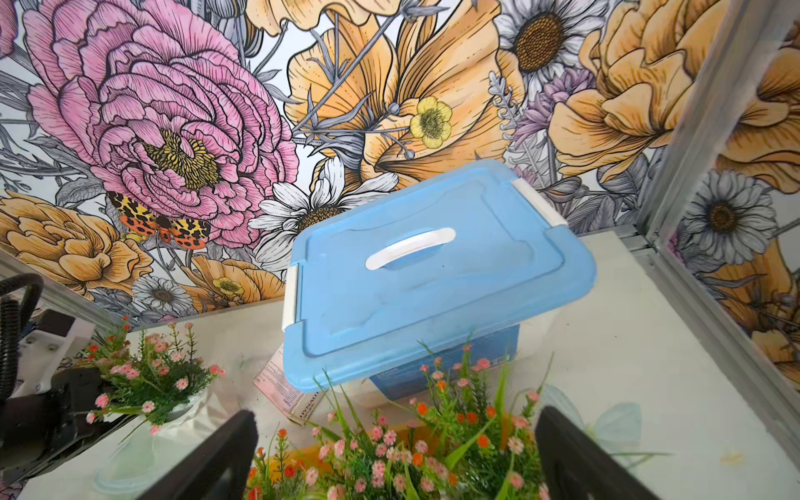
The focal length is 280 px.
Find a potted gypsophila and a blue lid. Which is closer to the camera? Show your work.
Potted gypsophila: pixel (154, 379), depth ~ 32.4 cm
Blue lid: pixel (493, 266), depth ~ 28.5 cm
Compare the depths: 28.5 < 32.4
Closer to the camera: blue lid
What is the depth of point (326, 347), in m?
0.282
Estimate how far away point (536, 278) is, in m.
0.265
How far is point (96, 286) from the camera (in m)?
0.622
